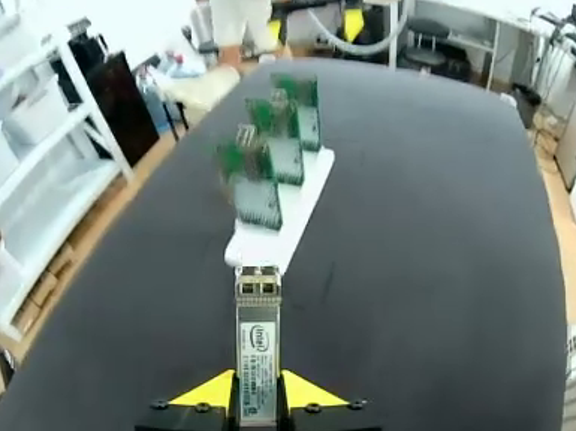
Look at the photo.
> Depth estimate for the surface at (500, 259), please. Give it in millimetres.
about 346 mm
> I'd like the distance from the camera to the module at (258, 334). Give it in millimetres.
about 95 mm
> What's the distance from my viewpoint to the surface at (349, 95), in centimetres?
about 64.2 cm
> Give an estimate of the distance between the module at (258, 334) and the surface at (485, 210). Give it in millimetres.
about 435 mm
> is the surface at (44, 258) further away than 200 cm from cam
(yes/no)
no
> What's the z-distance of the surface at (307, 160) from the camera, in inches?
about 18.2 in
